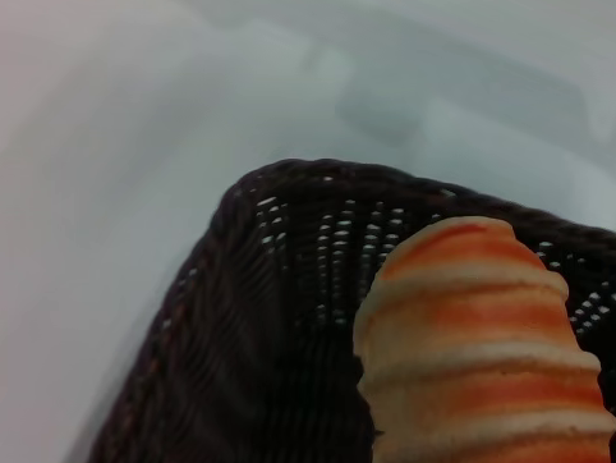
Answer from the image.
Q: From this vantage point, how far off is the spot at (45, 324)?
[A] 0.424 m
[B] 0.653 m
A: [A]
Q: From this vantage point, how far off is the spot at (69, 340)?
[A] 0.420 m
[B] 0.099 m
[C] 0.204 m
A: [A]
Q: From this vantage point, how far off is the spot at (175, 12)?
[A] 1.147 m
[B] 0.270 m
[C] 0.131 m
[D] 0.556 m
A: [D]
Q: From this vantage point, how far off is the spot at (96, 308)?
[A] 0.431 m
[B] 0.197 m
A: [A]
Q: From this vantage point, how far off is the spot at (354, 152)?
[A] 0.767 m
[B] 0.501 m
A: [B]
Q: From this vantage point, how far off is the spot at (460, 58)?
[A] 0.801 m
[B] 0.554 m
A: [B]
